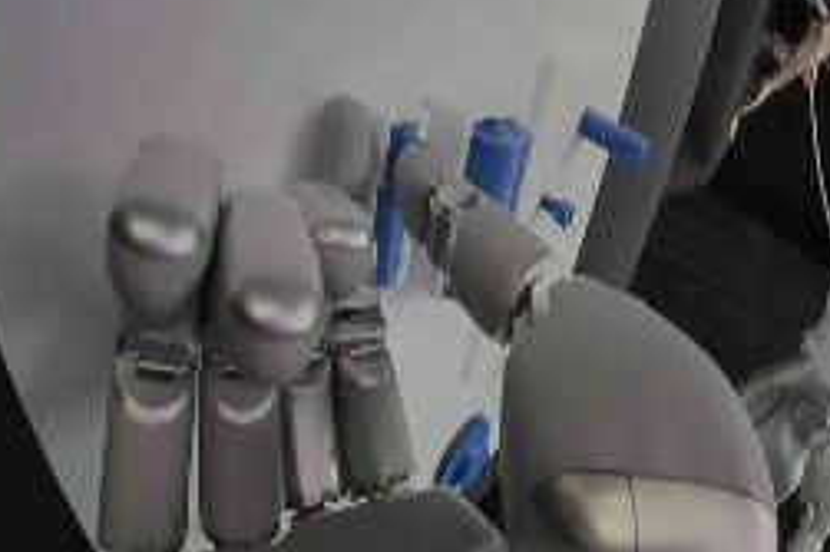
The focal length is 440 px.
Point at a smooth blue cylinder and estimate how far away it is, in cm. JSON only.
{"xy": [497, 147], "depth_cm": 14.9}
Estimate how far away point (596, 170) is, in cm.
32.4
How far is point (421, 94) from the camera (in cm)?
14.6
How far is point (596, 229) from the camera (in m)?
0.408
